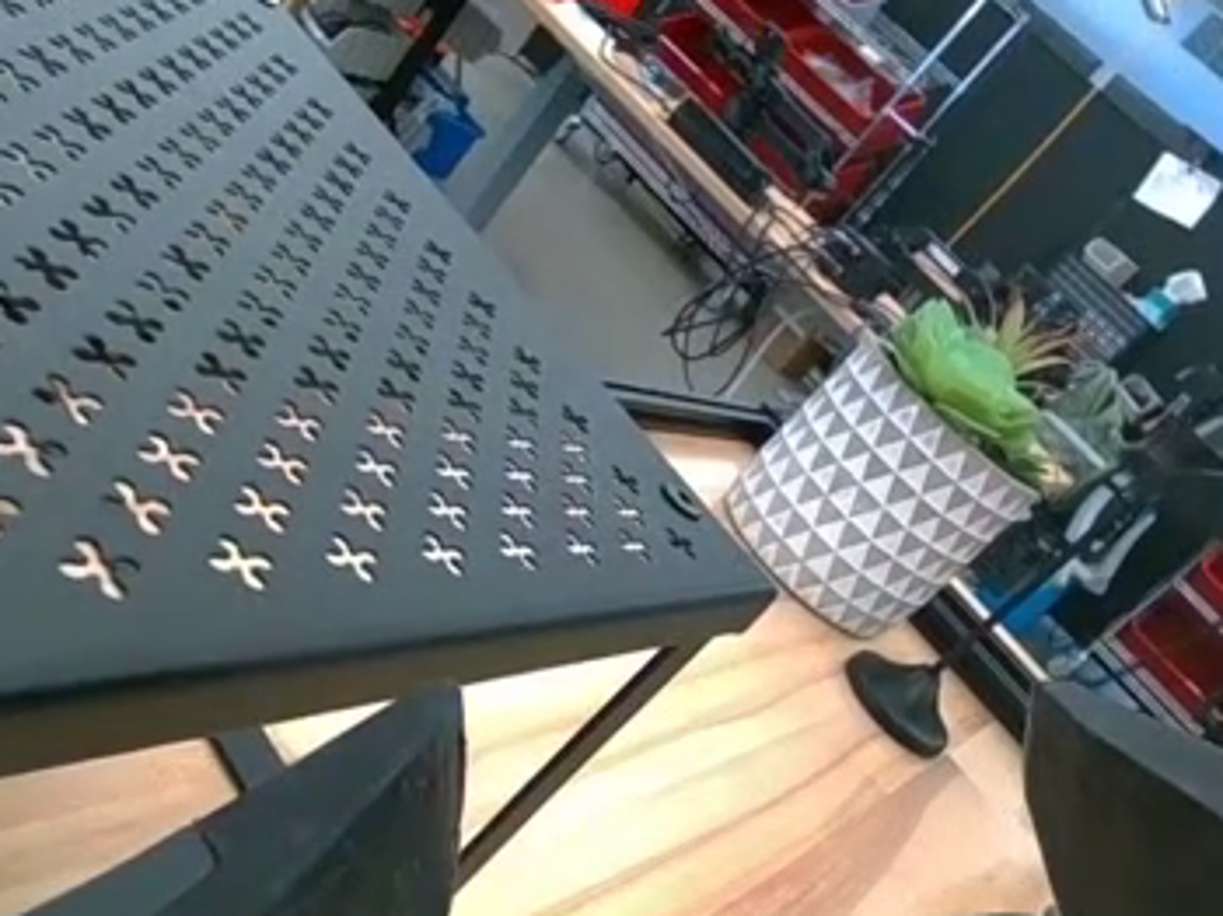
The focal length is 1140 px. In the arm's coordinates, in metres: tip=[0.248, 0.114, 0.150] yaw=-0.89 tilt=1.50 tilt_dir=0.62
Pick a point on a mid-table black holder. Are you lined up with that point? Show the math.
Mid-table black holder: at (78, 445)
Going straight down, the gripper lands at: (593, 892)
Gap right in the image ≈ -0.067 m
Gap up in the image ≈ 0.016 m
Image right, in the arm's axes = (cos(yaw), sin(yaw)) = (cos(-0.89), sin(-0.89)) = (0.629, -0.777)
Image up, in the arm's axes = (-sin(yaw), cos(yaw)) = (0.777, 0.629)
Move = gap right × image right + gap up × image up = -0.067 × (0.629, -0.777) + 0.016 × (0.777, 0.629) = (-0.030, 0.062) m
Goal = tip + move = (0.248, 0.114) + (-0.030, 0.062) = (0.218, 0.176) m
Distance to move = √((-0.030)² + 0.062²) = 0.069 m
Lined up (within 0.02 m)? 0.069 ≥ 0.02, so no
